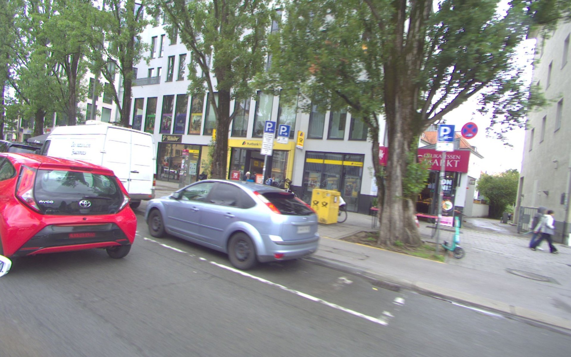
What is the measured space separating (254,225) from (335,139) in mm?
14913

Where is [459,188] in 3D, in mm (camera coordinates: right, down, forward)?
(9929, 125, 16831)

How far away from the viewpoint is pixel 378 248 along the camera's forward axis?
798cm

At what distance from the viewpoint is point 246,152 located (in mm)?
22547

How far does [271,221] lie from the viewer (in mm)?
4857

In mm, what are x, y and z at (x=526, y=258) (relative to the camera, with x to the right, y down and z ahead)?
(7421, 2128, 9084)

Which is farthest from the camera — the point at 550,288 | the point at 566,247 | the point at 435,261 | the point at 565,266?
the point at 566,247

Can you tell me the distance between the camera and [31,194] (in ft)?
11.2

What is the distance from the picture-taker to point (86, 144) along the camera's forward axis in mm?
8710

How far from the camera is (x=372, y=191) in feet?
58.8

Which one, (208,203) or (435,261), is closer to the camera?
(208,203)

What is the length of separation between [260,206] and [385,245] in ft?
16.6

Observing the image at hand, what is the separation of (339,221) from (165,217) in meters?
7.94

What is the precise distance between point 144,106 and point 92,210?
97.4 feet

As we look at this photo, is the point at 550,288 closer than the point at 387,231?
Yes

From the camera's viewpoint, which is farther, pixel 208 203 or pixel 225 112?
pixel 225 112

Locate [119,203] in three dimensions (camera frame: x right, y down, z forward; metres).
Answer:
(-2.44, 0.24, 4.27)

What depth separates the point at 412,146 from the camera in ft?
28.3

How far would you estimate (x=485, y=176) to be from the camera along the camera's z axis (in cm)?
3993

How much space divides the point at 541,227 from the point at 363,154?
9.07 meters

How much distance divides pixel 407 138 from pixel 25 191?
8550 mm

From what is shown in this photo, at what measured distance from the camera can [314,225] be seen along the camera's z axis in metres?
5.61

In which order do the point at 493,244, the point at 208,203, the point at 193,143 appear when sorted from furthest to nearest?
the point at 193,143 → the point at 493,244 → the point at 208,203
